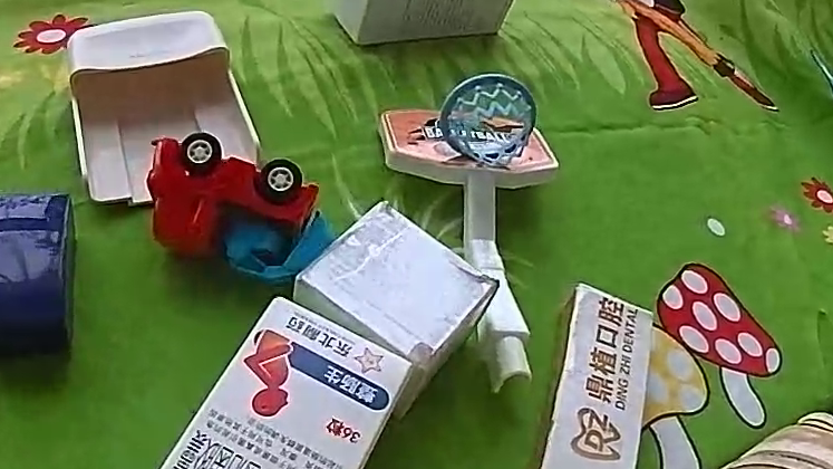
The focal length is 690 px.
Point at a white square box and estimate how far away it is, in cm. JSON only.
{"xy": [396, 292], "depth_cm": 19.2}
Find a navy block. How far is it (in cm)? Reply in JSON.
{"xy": [25, 275], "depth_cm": 18.4}
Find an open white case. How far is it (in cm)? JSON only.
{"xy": [156, 102], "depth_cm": 24.5}
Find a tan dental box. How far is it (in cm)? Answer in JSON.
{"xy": [602, 403], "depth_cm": 20.7}
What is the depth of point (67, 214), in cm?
19.9
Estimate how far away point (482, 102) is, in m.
0.221
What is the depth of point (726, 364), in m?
0.247
